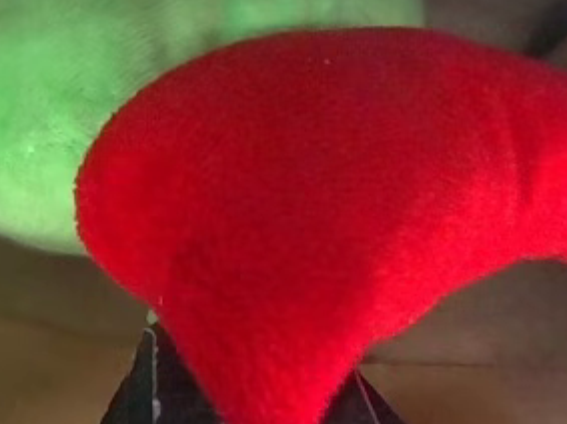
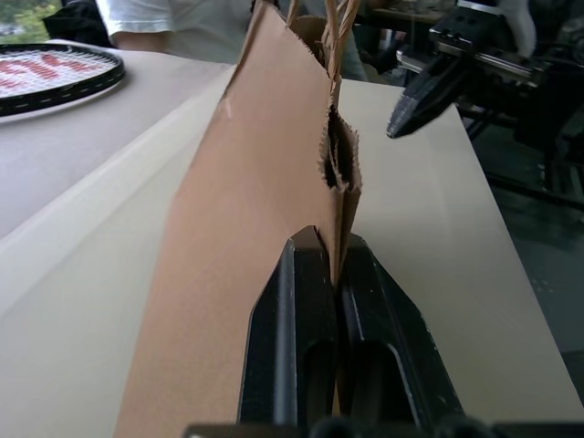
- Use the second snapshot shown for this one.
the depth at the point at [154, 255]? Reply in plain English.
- Maybe 24.2 cm.
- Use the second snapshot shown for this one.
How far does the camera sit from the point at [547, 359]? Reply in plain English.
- That's 19.6 cm.
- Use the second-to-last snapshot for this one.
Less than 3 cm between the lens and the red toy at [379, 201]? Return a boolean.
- false
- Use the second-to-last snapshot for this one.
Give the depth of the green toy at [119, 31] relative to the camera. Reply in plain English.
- Close to 12.4 cm.
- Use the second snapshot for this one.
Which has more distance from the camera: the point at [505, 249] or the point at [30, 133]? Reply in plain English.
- The point at [30, 133] is the more distant one.
